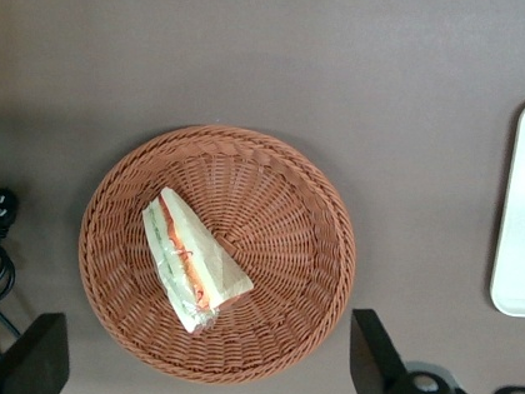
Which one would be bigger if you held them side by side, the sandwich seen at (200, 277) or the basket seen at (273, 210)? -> basket
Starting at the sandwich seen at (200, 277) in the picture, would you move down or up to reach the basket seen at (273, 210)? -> up
